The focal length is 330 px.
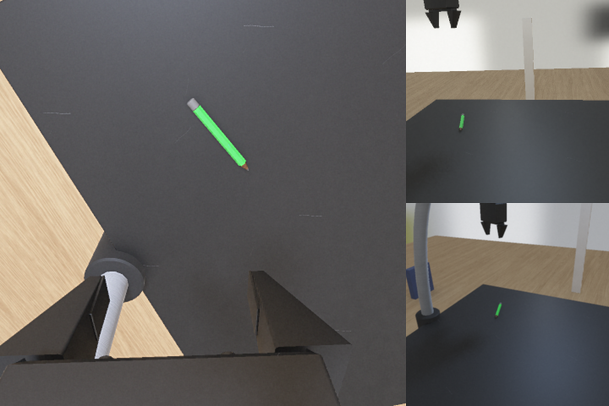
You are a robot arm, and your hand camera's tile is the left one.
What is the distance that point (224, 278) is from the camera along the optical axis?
512 mm

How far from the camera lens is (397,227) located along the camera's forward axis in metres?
0.464

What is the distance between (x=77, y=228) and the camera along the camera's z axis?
1.538 m

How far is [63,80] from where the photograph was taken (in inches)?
14.61

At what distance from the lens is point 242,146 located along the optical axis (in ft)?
1.339

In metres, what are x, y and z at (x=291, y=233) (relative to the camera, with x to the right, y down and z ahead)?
(0.126, 0.044, 0.471)

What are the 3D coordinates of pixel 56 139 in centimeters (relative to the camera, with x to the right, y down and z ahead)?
(-18.1, -7.8, 40.5)

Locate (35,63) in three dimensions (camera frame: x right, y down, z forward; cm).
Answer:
(-18.6, -15.5, 36.2)

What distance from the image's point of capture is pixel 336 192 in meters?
0.439

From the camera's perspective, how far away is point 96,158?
41.7 centimetres

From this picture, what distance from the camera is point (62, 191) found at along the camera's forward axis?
144.3 centimetres

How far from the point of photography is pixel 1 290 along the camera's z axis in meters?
1.731
